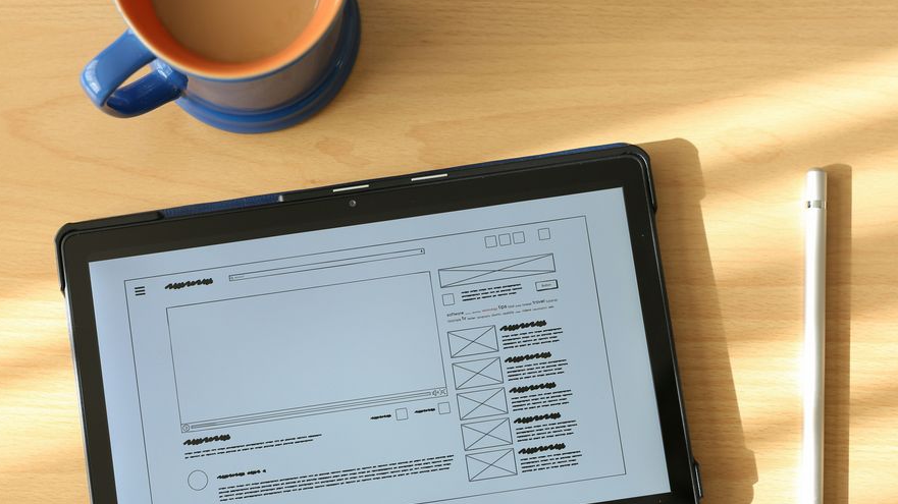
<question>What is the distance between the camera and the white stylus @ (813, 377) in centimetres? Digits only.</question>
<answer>48.4</answer>
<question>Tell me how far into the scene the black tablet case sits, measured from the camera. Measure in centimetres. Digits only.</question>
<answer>48.6</answer>
